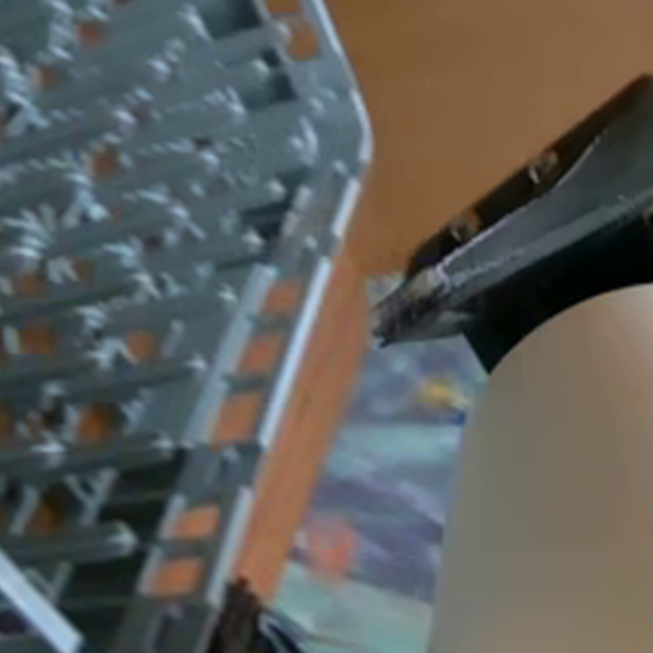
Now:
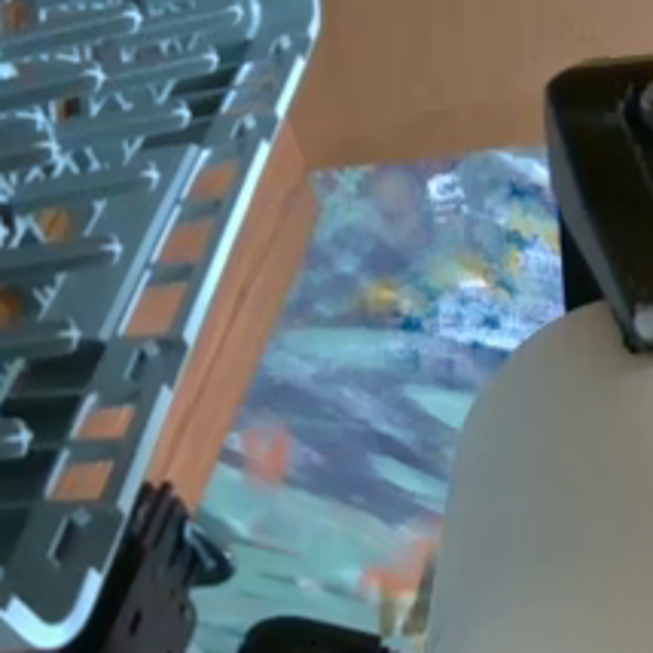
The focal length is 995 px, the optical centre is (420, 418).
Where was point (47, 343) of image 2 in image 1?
[142, 452]
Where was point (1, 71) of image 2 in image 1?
[93, 213]
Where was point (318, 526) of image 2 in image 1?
[382, 620]
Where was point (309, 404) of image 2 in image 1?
[370, 499]
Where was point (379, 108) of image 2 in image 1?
[427, 219]
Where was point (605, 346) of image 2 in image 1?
moved
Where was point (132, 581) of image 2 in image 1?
out of view
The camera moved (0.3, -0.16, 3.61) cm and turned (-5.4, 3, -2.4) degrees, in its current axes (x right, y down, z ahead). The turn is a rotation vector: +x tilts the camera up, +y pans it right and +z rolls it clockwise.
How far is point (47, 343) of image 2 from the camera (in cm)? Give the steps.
In image 1: (142, 452)
Lens distortion: small
With the camera's turn undone = (142, 452) rotated by (5.4, -3, 2.4) degrees = (85, 345)
Parallax in x = 85 - 47 = 38 px
Pixels from centre = 85 - 420 = -335 px
Depth = (focal length * move right - pixels from centre * move ahead) / parallax = (995 * 0.3 - (-335) * 3.61) / 38 = (298.5 - (-1209.35)) / 38 = 1507.85 / 38 = 39.7 cm
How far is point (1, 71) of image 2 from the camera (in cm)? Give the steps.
In image 1: (93, 213)
Lens distortion: small
With the camera's turn undone = (93, 213) rotated by (5.4, -3, 2.4) degrees = (36, 93)
Parallax in x = 36 - 1 = 35 px
Pixels from centre = 36 - 420 = -384 px
Depth = (focal length * move right - pixels from centre * move ahead) / parallax = (995 * 0.3 - (-384) * 3.61) / 35 = (298.5 - (-1386.24)) / 35 = 1684.74 / 35 = 48.1 cm
